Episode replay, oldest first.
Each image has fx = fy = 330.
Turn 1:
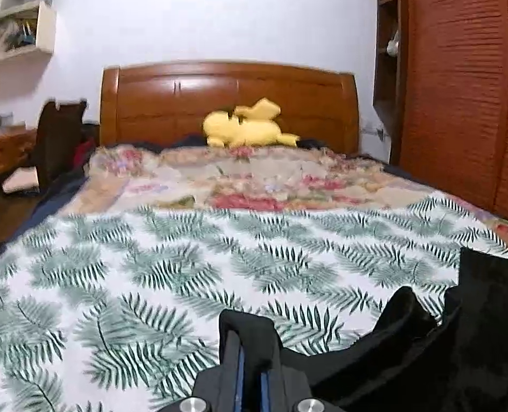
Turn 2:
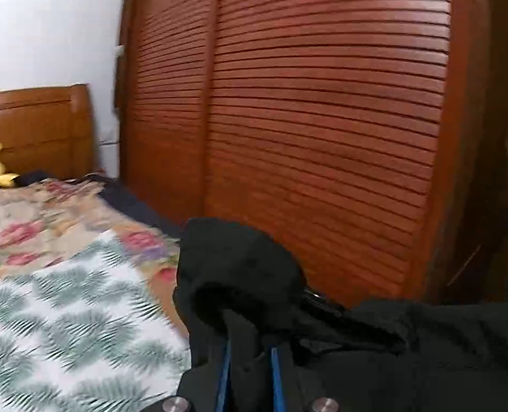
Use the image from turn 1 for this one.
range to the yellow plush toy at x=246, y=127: 63.8 in.
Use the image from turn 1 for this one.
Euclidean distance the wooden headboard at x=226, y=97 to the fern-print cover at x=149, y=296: 57.7 in.
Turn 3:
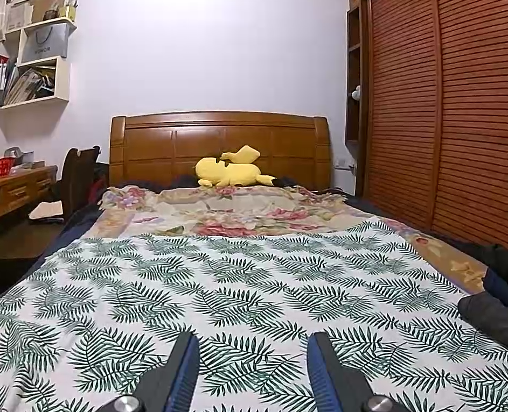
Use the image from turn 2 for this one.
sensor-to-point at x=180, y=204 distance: 45.0 in.
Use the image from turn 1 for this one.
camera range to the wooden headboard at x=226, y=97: 68.3 in.
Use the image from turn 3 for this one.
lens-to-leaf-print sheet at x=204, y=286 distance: 30.5 in.
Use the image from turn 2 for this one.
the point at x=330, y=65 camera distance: 23.9 in.
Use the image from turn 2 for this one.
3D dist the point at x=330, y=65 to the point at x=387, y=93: 5.4 in.
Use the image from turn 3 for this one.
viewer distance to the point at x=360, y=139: 76.4 in.
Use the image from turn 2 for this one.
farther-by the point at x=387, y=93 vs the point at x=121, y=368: 2.9 in.
